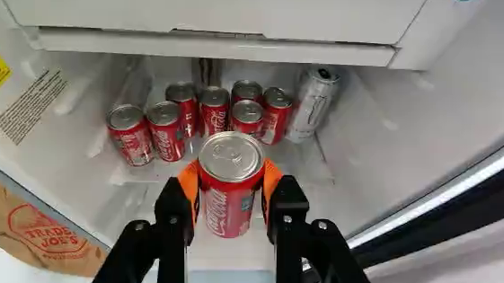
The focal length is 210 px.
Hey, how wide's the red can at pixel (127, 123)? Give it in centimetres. Approximately 5.5 cm.
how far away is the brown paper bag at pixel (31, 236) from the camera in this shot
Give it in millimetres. Approximately 528 mm.
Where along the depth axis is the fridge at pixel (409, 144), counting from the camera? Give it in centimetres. Approximately 24.0 cm.
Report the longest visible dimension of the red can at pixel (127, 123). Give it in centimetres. Approximately 10.7 cm.
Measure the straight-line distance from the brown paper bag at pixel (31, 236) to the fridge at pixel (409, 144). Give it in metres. Approximately 0.796 m.
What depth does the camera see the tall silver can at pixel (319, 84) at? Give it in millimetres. Approximately 337 mm.
